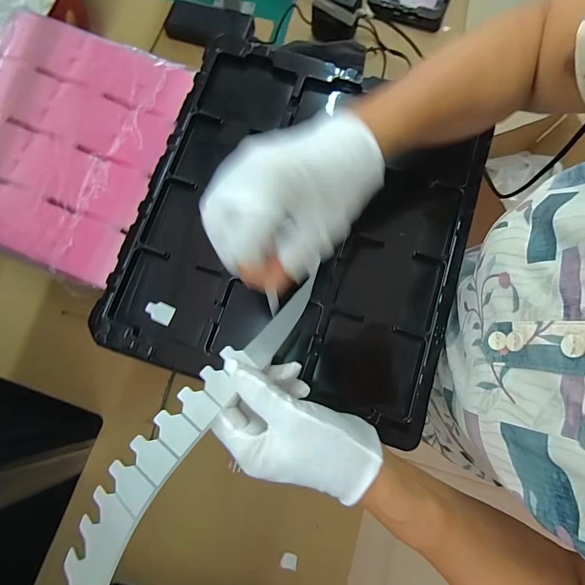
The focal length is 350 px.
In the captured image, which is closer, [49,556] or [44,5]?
[49,556]

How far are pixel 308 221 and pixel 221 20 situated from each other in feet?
2.050

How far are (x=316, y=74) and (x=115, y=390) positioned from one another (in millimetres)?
506

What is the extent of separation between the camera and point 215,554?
466mm

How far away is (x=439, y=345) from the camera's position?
0.337 metres

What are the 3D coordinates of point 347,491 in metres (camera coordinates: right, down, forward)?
(0.036, 0.130, 0.229)

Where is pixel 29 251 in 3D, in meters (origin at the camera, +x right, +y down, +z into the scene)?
(-0.328, -0.051, 0.437)

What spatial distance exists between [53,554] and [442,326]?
20.73 inches

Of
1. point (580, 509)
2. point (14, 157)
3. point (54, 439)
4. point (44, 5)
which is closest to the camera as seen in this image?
point (580, 509)

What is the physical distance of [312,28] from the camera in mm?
620

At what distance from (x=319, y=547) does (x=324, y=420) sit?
352 millimetres

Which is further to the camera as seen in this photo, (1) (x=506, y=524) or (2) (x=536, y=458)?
(1) (x=506, y=524)

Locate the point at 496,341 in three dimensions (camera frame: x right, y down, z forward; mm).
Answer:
(141, 34, 243)

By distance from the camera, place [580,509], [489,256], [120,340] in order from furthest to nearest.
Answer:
[120,340] → [489,256] → [580,509]

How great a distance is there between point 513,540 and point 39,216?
592 mm

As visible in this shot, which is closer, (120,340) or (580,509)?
(580,509)

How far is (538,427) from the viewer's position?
20.2cm

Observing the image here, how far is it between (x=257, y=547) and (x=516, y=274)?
472 millimetres

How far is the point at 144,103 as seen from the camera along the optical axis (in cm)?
47.6

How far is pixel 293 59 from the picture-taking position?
1.299 feet

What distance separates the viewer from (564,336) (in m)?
0.198

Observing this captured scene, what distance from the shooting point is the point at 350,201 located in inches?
8.88

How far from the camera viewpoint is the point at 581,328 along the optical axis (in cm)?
19.1
